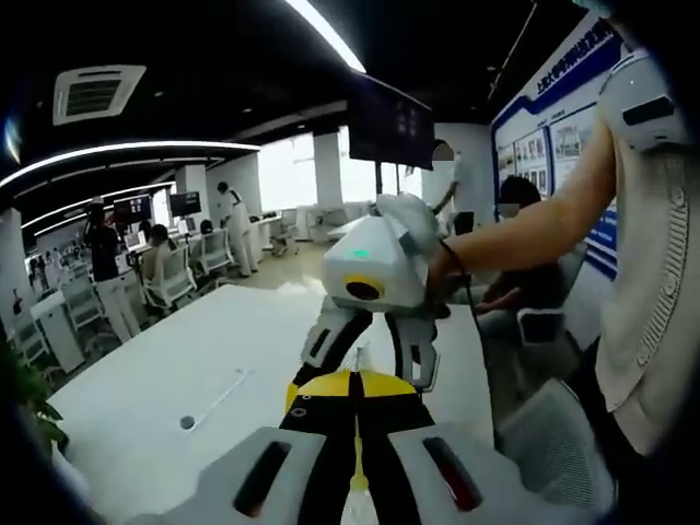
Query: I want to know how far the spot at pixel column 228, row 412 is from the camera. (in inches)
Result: The depth is 14.7 in.
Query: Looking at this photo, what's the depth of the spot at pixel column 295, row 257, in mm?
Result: Close to 4488 mm.
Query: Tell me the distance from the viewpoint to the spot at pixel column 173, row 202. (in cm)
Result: The depth is 259.7 cm.
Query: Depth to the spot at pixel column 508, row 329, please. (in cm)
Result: 97.1 cm or so.
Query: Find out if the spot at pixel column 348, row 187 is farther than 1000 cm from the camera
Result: no
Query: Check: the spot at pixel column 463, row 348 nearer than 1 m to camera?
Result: yes
